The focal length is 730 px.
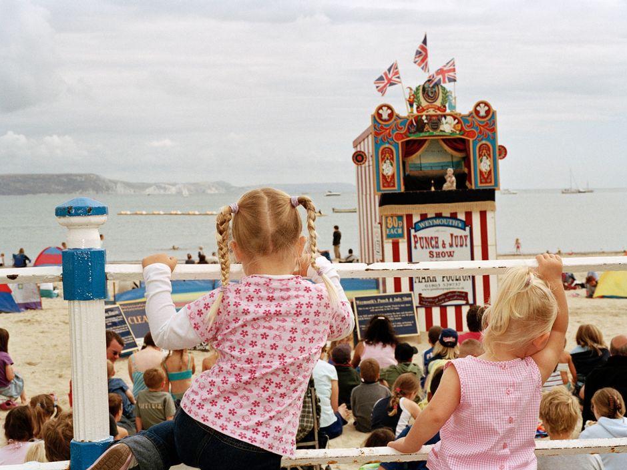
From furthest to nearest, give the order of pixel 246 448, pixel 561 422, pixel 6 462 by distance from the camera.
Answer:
pixel 6 462 > pixel 561 422 > pixel 246 448

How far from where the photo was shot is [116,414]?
4.50 meters

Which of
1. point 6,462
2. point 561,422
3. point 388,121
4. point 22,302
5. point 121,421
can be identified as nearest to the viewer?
point 561,422

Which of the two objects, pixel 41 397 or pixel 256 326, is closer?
pixel 256 326

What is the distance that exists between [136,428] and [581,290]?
13.6 meters

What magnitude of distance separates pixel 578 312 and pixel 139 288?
26.2 feet

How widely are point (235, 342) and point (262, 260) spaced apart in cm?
24

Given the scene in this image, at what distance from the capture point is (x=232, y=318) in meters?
2.07

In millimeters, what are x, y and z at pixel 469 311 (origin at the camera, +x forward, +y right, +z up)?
(5649, 1207, -591)

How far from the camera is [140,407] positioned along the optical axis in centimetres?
492

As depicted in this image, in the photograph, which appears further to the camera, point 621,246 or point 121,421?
point 621,246

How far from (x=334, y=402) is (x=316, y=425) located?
127 inches

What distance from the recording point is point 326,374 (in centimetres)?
533

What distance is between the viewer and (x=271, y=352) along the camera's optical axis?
6.71 feet

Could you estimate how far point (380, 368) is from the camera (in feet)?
23.4

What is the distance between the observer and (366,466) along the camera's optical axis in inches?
155

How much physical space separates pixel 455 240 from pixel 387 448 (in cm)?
954

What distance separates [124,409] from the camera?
5.35 metres

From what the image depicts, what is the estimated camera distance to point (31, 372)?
9.63 meters

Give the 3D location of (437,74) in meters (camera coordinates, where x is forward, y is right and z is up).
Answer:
(12.43, 2.10, 2.73)

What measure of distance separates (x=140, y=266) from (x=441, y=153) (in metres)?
10.4

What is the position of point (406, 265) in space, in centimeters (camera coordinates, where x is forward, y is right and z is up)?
(253, 32, -10)
